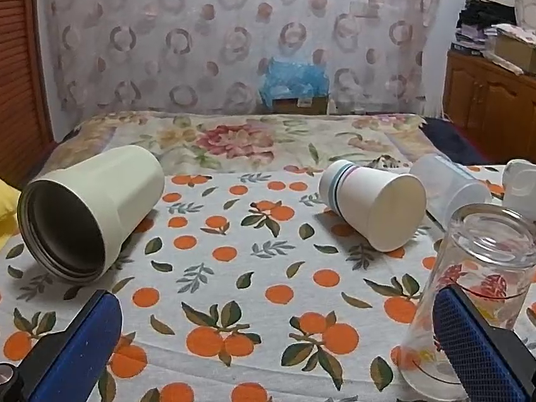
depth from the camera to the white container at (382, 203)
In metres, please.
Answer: 0.305 m
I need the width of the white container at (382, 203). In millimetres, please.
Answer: 59 mm
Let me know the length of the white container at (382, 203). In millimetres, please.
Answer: 99 mm
